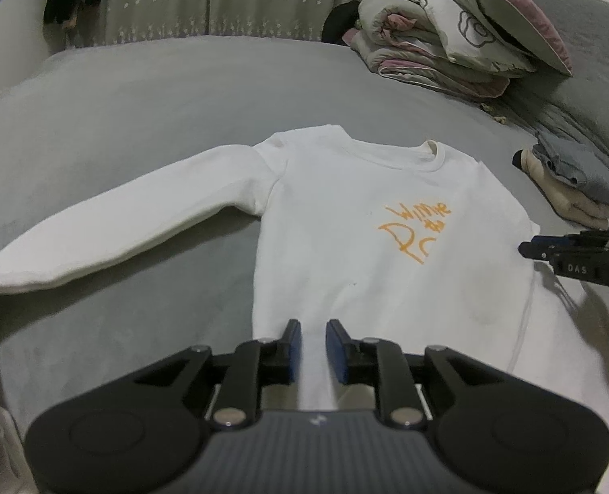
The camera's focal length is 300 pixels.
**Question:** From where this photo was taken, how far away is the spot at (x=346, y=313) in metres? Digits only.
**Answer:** 0.173

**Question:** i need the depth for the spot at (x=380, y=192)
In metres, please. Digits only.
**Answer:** 0.279

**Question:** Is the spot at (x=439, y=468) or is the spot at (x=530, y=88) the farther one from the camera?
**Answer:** spot at (x=530, y=88)

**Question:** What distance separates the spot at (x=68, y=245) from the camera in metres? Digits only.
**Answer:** 0.179

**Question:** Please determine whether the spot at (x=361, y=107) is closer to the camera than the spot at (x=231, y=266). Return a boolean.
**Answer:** false

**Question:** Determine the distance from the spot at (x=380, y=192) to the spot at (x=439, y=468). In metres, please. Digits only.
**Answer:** 0.261

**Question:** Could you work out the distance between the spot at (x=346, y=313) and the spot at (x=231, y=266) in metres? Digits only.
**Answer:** 0.081

